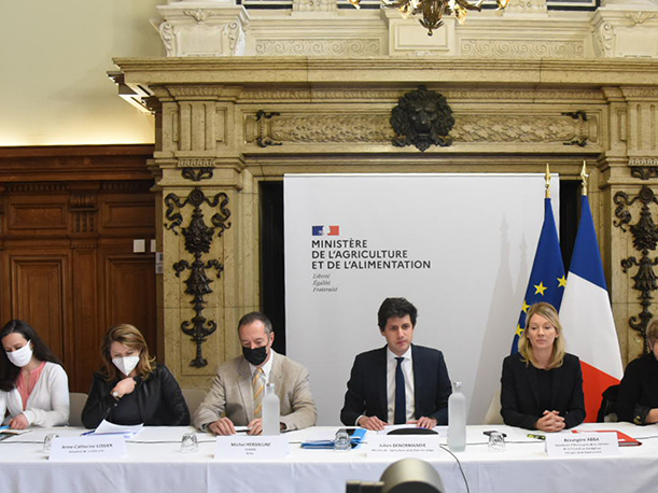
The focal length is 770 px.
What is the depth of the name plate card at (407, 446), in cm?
298.4
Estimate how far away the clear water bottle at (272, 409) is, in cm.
322.5
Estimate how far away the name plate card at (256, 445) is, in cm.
292.4
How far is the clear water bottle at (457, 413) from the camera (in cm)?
298.8
